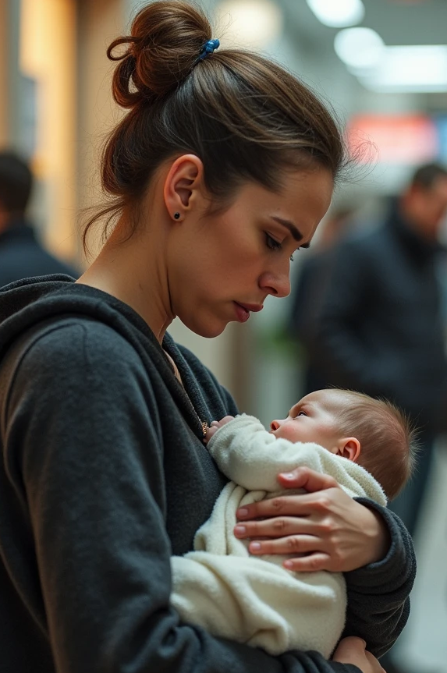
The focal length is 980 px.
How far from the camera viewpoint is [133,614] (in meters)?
0.87

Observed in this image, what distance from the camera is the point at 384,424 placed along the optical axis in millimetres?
1305

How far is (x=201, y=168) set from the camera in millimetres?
1048

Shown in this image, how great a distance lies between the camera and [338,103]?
4.13ft

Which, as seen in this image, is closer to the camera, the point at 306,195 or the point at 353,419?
the point at 306,195

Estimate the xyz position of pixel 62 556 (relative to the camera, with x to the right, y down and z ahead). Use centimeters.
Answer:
(-15, 20, 88)

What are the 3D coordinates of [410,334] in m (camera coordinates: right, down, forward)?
(0.76, -0.01, 3.95)

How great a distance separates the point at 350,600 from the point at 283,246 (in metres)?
0.41

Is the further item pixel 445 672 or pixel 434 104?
pixel 434 104

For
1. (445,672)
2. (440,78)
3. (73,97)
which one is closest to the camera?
(445,672)

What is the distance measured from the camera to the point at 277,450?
3.65ft

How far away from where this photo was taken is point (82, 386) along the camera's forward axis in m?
0.91

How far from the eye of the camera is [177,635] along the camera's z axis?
913 millimetres

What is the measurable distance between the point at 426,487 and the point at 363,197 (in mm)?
8155

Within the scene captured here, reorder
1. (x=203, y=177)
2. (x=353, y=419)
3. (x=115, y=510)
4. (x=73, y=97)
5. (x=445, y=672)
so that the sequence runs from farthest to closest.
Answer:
(x=73, y=97)
(x=445, y=672)
(x=353, y=419)
(x=203, y=177)
(x=115, y=510)

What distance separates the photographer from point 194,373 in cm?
133

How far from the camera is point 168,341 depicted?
1.26 m

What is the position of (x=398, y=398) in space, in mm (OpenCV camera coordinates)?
(691, 244, 3850)

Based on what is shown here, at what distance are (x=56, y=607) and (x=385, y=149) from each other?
423 inches

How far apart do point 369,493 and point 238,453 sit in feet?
0.67

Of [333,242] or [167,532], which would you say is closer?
[167,532]

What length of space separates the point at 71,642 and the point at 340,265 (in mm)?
3198

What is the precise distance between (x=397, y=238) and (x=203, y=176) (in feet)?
10.3
